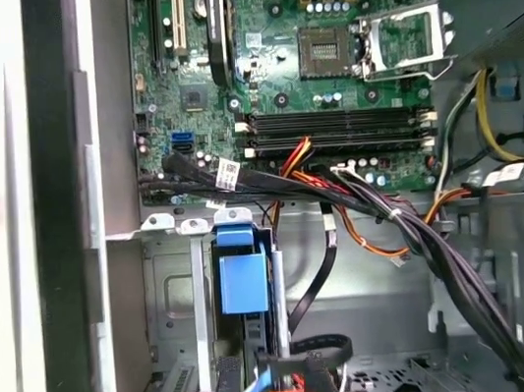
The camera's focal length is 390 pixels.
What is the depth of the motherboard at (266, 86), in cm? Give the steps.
Actual size ≈ 24.1 cm
Opposite edges: (134, 86), (429, 86)
Size in pixels = 429 - 134 = 295 px
Depth = focal length · actual size / size in pixels = 390 · 24.1 / 295 = 31.9 cm
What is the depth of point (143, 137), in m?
0.31
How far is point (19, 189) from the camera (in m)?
0.33
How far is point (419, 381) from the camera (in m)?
0.30
